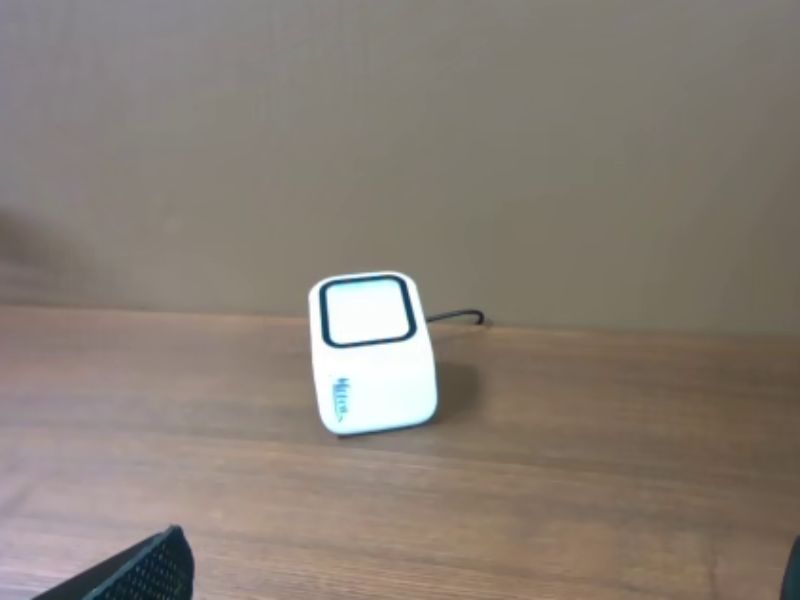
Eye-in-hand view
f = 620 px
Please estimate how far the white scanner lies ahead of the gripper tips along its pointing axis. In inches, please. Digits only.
13.5
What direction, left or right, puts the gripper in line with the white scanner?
left
